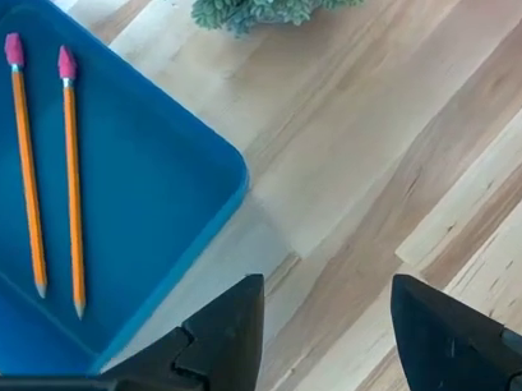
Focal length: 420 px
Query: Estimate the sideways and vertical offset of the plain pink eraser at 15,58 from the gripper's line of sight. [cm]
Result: left by 22.5, up by 6.7
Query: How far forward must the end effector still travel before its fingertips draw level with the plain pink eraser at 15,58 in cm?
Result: 23.9
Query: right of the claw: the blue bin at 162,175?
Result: Nope
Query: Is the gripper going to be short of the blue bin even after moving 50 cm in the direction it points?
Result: Nope
